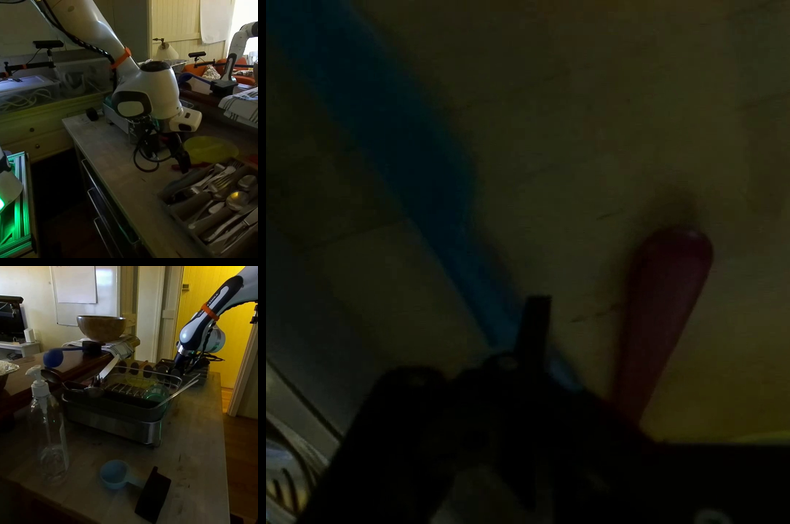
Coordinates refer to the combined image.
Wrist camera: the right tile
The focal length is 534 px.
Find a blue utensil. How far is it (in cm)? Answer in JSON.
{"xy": [418, 159], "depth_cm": 14.0}
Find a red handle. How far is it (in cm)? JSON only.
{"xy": [657, 312], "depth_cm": 17.1}
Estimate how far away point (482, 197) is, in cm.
14.8
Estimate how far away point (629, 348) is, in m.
0.182
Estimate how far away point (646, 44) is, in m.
0.128
